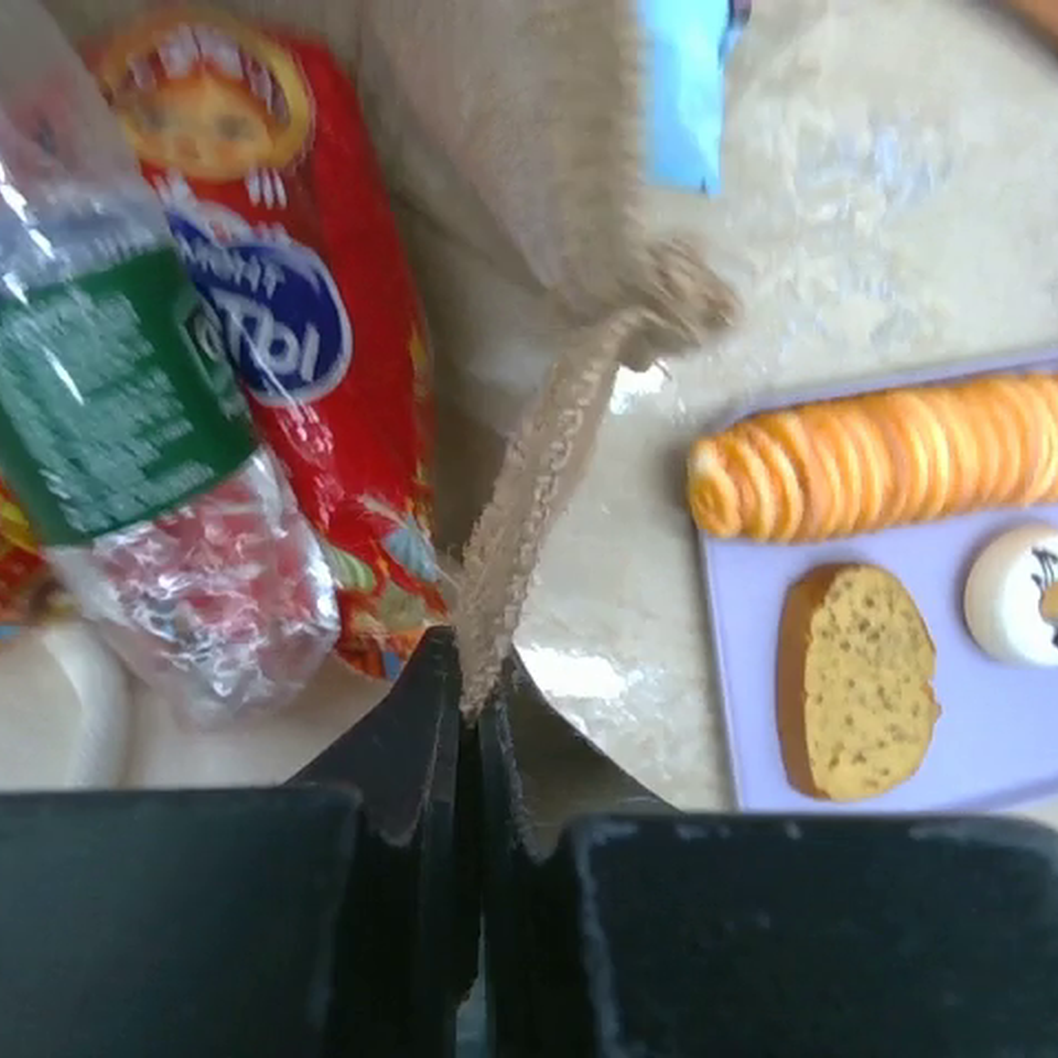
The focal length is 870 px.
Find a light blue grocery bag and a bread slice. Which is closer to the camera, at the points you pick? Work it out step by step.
Light blue grocery bag: at (693, 34), depth ~ 28.0 cm
Bread slice: at (860, 710), depth ~ 39.2 cm
Compare the depths: 28.0 < 39.2
Answer: light blue grocery bag
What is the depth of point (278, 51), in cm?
24.1
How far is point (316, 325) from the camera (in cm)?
23.6
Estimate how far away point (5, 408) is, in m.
0.186
